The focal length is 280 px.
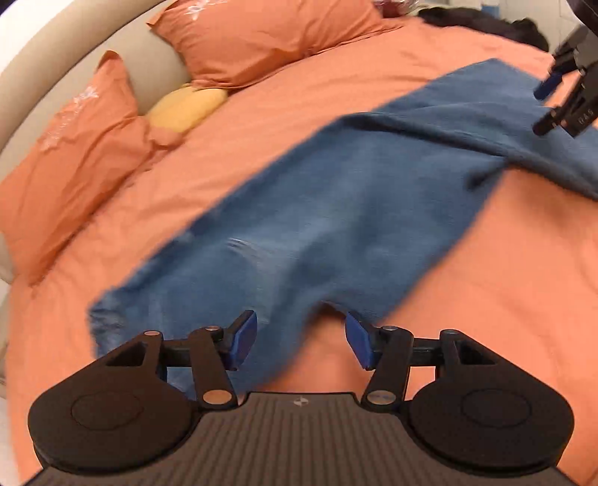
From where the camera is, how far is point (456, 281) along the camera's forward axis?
23.9cm

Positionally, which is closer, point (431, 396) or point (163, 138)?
point (431, 396)

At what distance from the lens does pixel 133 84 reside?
63.6 centimetres

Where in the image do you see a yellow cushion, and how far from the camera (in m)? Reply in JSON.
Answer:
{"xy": [187, 108], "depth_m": 0.612}

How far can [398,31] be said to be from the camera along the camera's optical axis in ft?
2.054

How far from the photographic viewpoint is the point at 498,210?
0.257 meters

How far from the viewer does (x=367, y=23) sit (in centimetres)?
63.7

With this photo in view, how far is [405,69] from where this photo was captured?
1.529 ft

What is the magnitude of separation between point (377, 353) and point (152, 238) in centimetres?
44.2

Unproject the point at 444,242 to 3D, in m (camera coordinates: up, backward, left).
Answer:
(0.009, -0.252, -0.142)

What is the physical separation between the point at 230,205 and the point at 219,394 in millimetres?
322

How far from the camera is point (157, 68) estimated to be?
25.53 inches

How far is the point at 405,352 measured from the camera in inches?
3.27

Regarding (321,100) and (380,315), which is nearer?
(380,315)

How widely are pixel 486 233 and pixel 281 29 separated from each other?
2.385 ft

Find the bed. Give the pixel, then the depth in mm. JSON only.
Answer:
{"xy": [486, 299], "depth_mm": 218}

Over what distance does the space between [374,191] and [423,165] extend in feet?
0.262

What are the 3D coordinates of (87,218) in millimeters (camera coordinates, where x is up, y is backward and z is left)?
(86, -584, 572)

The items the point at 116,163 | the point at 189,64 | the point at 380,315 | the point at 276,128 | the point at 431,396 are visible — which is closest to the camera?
the point at 431,396

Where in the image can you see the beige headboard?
[45, 52]
